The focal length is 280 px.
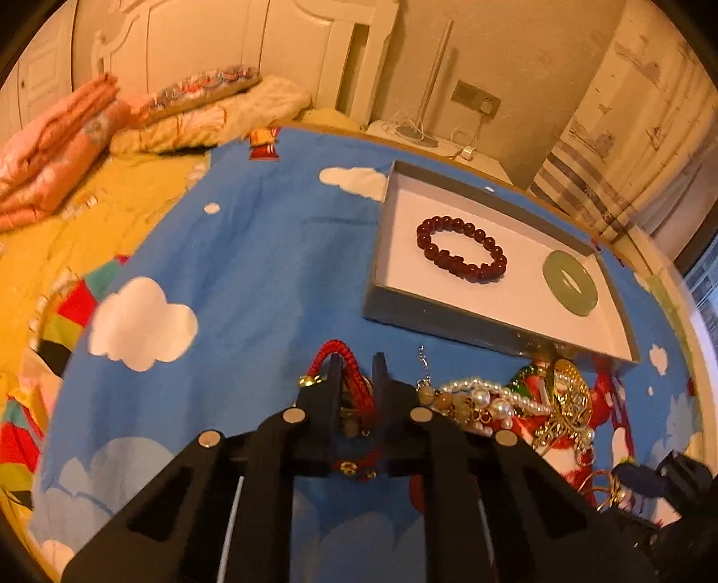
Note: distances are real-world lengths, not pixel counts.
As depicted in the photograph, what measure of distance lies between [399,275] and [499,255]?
103 mm

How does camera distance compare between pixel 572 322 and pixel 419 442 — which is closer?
pixel 419 442

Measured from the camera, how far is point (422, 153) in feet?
1.111

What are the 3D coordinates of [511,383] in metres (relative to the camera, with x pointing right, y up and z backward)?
(0.101, -0.058, -0.155)

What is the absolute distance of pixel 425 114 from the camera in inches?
32.71

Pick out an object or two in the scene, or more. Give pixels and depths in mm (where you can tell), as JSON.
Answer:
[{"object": "dark red round-bead bracelet", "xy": [462, 249]}, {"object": "red braided cord bracelet", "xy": [355, 386]}, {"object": "blue cloud-print bedsheet", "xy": [251, 251], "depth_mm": 180}, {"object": "pale green jade bangle", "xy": [570, 283]}]

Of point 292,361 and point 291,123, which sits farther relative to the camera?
point 291,123

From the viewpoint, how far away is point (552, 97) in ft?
2.053

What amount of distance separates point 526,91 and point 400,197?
0.938 m

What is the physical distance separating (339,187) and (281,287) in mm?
129

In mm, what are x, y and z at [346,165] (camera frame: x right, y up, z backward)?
(-12, 140, -277)

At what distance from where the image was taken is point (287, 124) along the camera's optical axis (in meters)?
0.349

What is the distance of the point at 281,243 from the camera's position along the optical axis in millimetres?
191

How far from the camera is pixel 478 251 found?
0.765 ft

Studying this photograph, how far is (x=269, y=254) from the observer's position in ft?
0.598

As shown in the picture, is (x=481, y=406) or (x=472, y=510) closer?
(x=472, y=510)

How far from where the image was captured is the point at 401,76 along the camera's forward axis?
0.733 m

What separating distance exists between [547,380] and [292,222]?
0.221 meters
